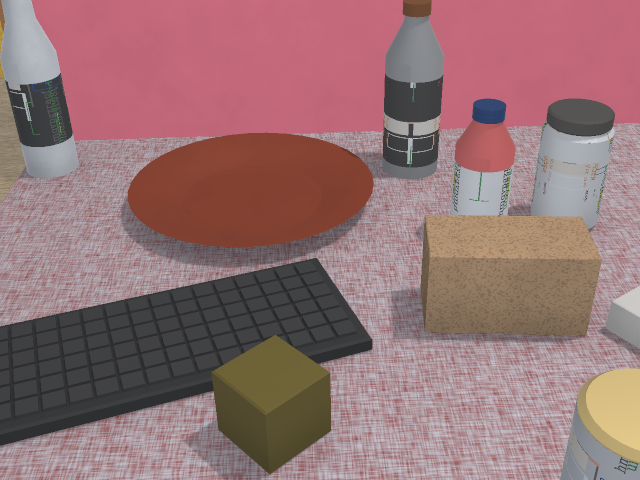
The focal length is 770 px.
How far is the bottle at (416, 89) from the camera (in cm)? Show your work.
Physical size ≈ 6.2 cm
Endpoints: (384, 88), (441, 90)
Size in the image = √((441 - 384)² + (90 - 88)²) = 57 px
Distance from the camera = focal length × physical size / size in the image = 770 × 6.2 / 57 = 83.8 cm
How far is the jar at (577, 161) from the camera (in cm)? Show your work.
Physical size ≈ 6.6 cm
Endpoints: (538, 154), (607, 167)
Size in the image = √((607 - 538)² + (167 - 154)²) = 70 px
Distance from the camera = focal length × physical size / size in the image = 770 × 6.6 / 70 = 72.6 cm
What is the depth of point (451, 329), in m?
0.644
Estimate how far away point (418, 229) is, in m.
0.791
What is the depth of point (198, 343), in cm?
61.5
